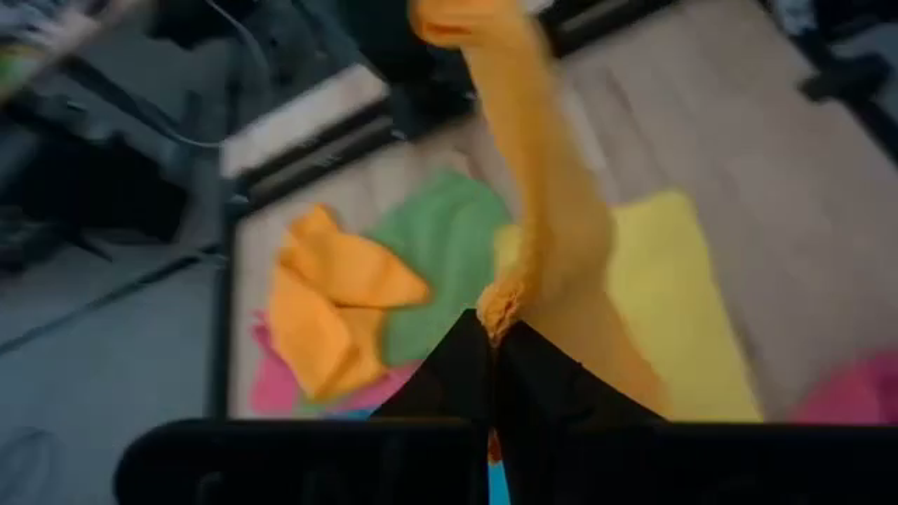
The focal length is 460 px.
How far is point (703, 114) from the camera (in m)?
0.45
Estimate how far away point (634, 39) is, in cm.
52.3
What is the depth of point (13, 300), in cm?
251.2
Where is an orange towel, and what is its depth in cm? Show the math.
Location: (341, 279)
Edge pixels: (290, 368), (374, 242)
Apparent size = sqrt((374 - 290)^2 + (368 - 242)^2) = 151 px
Real size: about 16.6 cm
Depth = focal length * real size / apparent size = 460 * 16.6 / 151 = 50.6 cm
